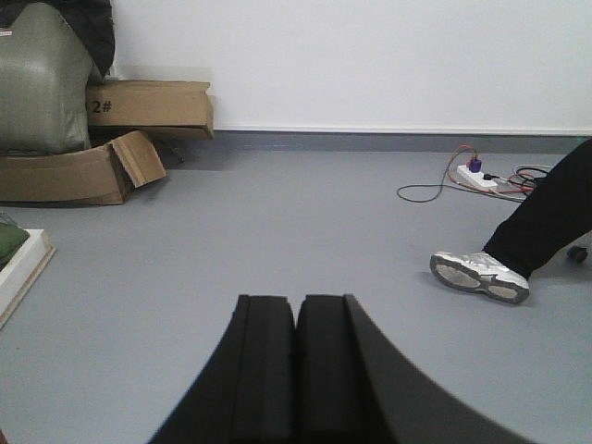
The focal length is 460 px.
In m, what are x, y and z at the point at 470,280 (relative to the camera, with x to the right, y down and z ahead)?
(0.541, 0.229, 1.425)

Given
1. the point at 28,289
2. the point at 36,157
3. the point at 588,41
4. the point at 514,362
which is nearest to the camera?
the point at 514,362

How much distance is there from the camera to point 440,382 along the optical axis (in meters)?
1.172

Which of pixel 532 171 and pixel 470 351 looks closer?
pixel 470 351

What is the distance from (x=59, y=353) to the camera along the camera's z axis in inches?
48.27

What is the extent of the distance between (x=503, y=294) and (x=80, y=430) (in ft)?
3.936

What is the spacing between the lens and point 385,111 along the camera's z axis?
2.260 metres

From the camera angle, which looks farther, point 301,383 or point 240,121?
point 240,121

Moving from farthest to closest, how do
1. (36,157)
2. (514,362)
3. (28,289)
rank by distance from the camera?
(36,157), (28,289), (514,362)

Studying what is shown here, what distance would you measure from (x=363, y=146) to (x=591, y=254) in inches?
43.79

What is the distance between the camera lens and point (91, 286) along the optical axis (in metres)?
1.456

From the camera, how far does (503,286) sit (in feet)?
4.562

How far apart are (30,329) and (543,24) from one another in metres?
2.277

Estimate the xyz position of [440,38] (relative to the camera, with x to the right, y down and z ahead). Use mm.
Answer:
(649, -754, 2060)

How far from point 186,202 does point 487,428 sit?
1896mm

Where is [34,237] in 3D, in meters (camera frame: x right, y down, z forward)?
(-0.855, 0.100, 1.517)

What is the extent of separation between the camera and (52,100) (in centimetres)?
166.1

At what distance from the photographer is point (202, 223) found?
5.829ft

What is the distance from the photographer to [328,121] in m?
2.291

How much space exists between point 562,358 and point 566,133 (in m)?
1.454

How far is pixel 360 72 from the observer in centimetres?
215.1

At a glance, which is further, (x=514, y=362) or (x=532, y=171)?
(x=532, y=171)

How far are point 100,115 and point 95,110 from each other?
0.093 ft
